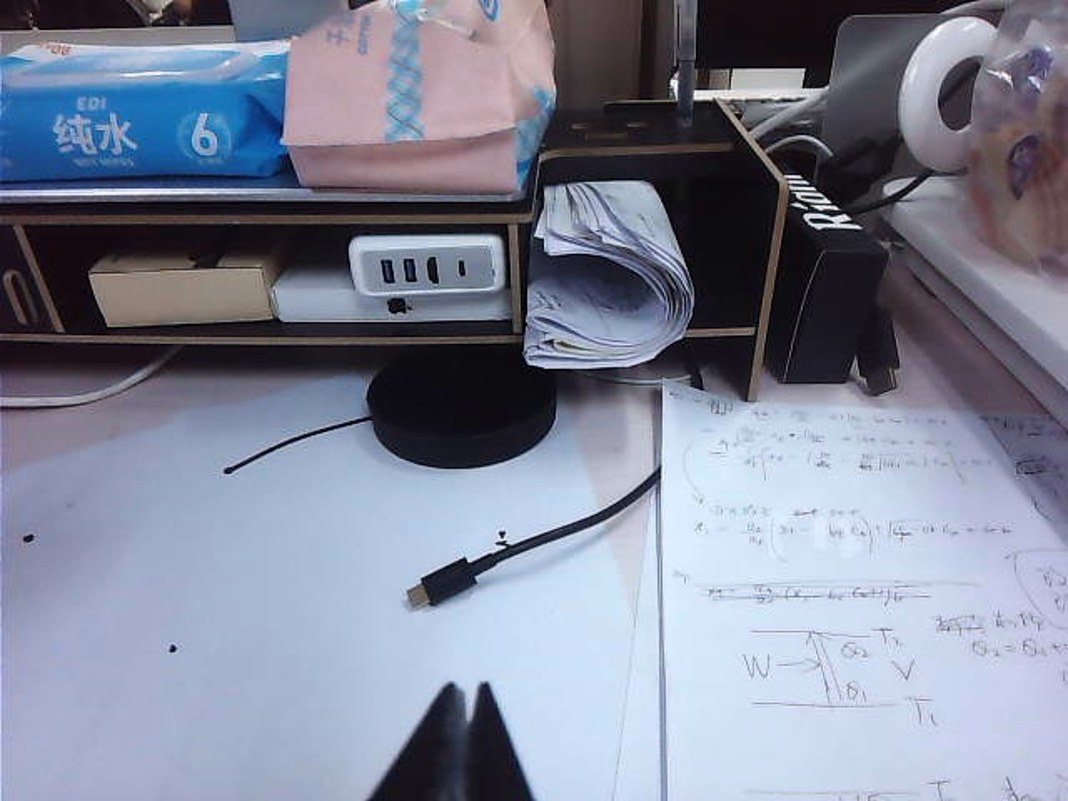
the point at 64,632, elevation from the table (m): 0.00
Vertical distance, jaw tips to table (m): 0.14
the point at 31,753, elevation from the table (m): 0.00
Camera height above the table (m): 0.22
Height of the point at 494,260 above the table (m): 0.08
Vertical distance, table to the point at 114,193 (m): 0.12
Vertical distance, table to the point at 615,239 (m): 0.11
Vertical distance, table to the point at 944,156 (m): 0.10
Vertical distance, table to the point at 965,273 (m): 0.05
